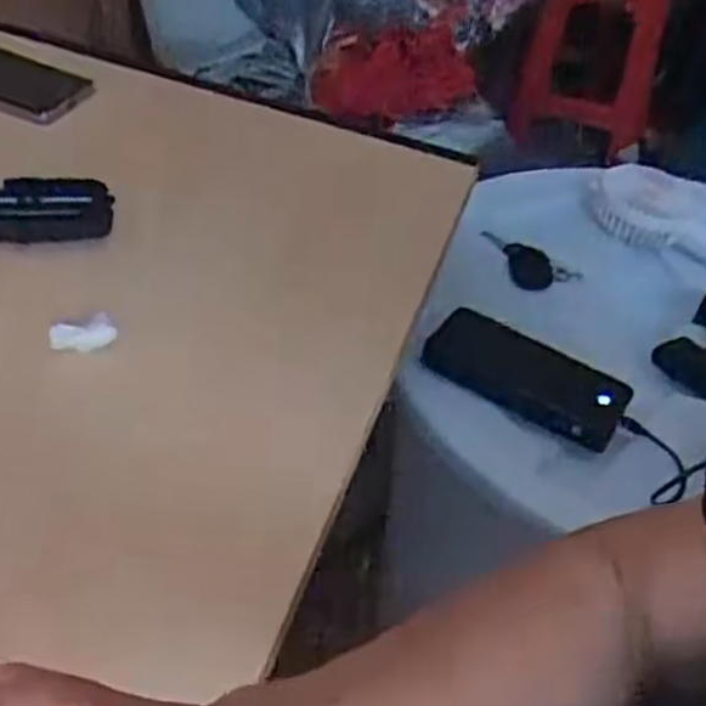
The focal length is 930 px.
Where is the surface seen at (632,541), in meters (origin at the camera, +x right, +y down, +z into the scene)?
(0.111, 0.075, 0.371)

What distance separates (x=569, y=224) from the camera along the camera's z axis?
3.134 ft

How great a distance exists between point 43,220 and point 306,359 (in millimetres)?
284

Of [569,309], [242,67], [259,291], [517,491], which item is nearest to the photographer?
[517,491]

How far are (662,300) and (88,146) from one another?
0.567 meters

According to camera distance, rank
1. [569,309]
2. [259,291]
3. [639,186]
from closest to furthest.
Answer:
1. [259,291]
2. [569,309]
3. [639,186]

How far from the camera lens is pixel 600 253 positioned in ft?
3.091

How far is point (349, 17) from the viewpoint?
1.306m

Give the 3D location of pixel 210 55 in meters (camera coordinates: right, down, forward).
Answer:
(-0.208, -0.436, 1.354)

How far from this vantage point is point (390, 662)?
1.042 ft

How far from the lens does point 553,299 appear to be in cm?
89.1

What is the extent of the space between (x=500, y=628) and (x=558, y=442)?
37.9 cm

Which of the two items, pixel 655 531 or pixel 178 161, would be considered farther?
pixel 178 161

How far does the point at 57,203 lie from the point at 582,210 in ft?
1.813

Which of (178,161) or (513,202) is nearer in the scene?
(178,161)

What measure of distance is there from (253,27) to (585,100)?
1721mm

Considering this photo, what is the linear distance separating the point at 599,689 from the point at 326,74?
1152mm

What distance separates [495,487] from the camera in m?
0.686

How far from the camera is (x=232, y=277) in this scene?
0.796 metres

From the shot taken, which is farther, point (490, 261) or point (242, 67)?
point (242, 67)

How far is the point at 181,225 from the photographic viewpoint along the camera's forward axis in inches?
29.95

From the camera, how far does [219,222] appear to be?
77.3 cm

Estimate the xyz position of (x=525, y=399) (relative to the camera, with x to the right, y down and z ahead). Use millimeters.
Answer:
(133, 35, 714)
